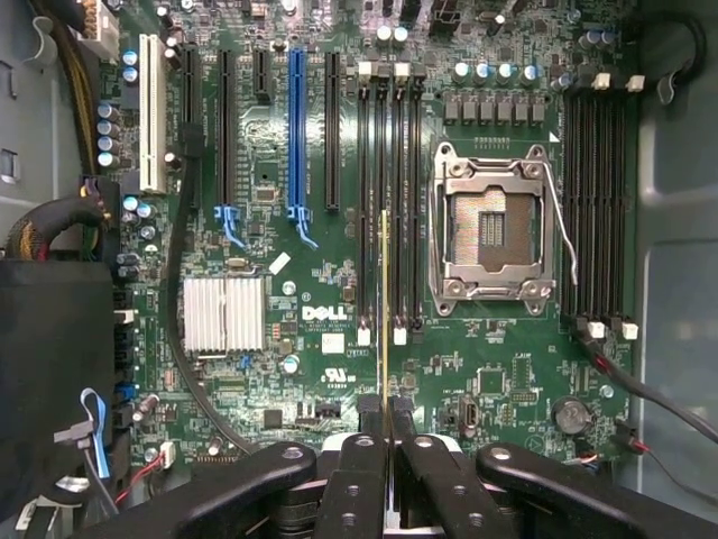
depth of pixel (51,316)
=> Roughly 185 millimeters from the viewpoint.
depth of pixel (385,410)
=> Roughly 141 millimeters from the viewpoint.
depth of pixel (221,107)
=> Roughly 254 millimeters from the viewpoint.
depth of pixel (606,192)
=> Roughly 264 millimeters from the viewpoint.
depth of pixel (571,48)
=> Roughly 266 millimeters from the viewpoint.
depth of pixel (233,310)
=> Roughly 256 millimeters from the viewpoint.
